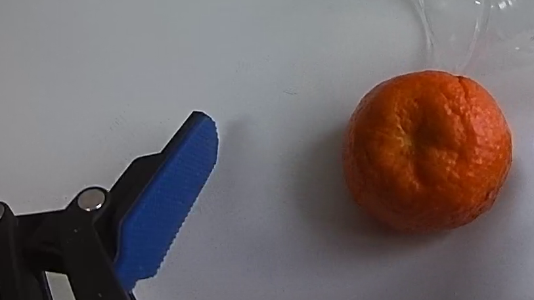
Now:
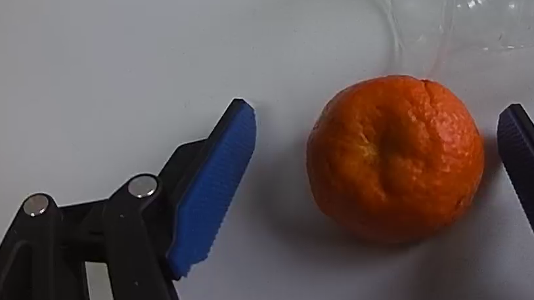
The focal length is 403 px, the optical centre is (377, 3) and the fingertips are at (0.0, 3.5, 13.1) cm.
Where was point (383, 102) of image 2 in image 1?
[421, 95]
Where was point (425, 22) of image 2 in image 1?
[457, 21]
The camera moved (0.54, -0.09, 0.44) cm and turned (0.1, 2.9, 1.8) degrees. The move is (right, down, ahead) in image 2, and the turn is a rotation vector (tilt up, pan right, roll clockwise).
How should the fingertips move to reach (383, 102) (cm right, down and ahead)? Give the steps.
Match in image 1: (421, 95)
Lens distortion: small
Corrected for the turn = (421, 95) rotated by (-0.1, -2.9, -1.8) degrees = (403, 94)
Shift in x = 403 - 383 = 20 px
Pixels from centre = 403 - 377 = 26 px
Depth = (focal length · move right - pixels from centre · move ahead) / shift = (403 · 0.54 - 26 · 0.44) / 20 = (217.62 - 11.44) / 20 = 206.18 / 20 = 10.3 cm
Right of the camera = (x - centre x) · depth / focal length = (383 - 377) · 10.3 / 403 = 0.2 cm
Down from the camera = (y - centre y) · depth / focal length = (102 - 3) · 10.3 / 403 = 2.5 cm
From the fingertips = (right, down, depth) - fingertips = (0.2, 2.5, 10.3) - (0.0, 3.5, 13.1) = (0.2, -1.0, -2.8) cm
Between the fingers? maybe
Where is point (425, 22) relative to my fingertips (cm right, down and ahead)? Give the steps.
Match in image 1: (457, 21)
Lens distortion: small
Corrected for the turn = (457, 21) rotated by (-0.1, -2.9, -1.8) degrees = (437, 19)
Shift in x = 437 - 425 = 12 px
Pixels from centre = 437 - 377 = 60 px
Depth = (focal length · move right - pixels from centre · move ahead) / shift = (403 · 0.54 - 60 · 0.44) / 12 = (217.62 - 26.4) / 12 = 191.22 / 12 = 15.9 cm
Right of the camera = (x - centre x) · depth / focal length = (425 - 377) · 15.9 / 403 = 1.9 cm
Down from the camera = (y - centre y) · depth / focal length = (22 - 3) · 15.9 / 403 = 0.7 cm
From the fingertips = (right, down, depth) - fingertips = (1.9, 0.7, 15.9) - (0.0, 3.5, 13.1) = (1.9, -2.8, 2.8) cm
Between the fingers? no
